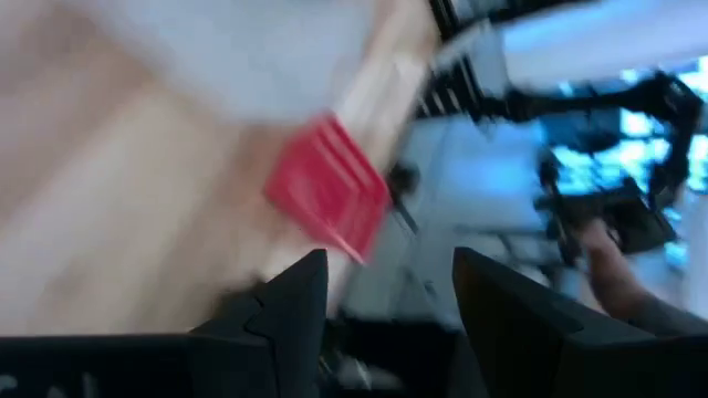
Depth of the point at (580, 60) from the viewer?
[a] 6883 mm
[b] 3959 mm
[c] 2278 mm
[b]
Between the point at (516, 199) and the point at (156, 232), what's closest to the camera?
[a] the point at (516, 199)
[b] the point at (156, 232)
[b]
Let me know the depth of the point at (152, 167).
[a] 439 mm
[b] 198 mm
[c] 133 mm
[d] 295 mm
[d]
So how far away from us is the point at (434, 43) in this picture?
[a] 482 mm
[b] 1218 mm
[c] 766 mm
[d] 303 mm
[c]
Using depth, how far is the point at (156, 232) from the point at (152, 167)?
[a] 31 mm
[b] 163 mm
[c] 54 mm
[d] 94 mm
[c]
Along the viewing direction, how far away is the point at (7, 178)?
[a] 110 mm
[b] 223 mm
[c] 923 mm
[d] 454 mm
[b]
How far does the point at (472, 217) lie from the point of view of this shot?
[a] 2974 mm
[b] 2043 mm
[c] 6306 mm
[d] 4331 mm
[a]
